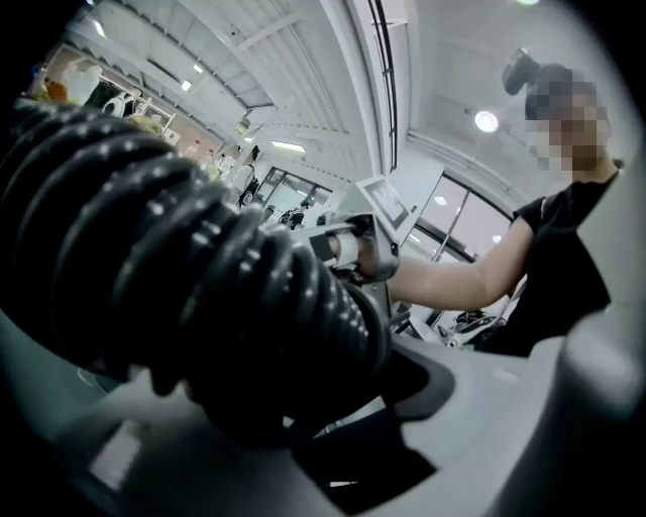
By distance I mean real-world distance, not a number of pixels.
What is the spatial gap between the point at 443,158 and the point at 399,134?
60.51 inches

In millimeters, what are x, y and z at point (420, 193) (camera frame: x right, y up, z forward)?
(2471, 1753, 3502)

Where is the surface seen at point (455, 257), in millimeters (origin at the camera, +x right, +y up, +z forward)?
(3397, 33, 3340)

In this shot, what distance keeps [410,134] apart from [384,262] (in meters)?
5.310

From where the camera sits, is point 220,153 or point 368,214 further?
point 220,153

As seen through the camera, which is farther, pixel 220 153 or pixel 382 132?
pixel 382 132

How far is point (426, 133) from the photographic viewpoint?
3.017m

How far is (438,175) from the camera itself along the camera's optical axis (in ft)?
10.899

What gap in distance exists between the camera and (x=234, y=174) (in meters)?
0.989

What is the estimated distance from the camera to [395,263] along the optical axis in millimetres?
134

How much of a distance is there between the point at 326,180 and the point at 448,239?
156.36 inches

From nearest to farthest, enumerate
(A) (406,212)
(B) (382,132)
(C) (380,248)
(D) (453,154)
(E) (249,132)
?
(C) (380,248) < (A) (406,212) < (E) (249,132) < (B) (382,132) < (D) (453,154)

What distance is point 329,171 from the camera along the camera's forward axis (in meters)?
4.249

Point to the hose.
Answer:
(202,273)

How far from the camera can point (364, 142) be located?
1.899m

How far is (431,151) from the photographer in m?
3.352

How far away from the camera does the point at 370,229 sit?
137 millimetres

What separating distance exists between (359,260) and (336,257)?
0.023 meters
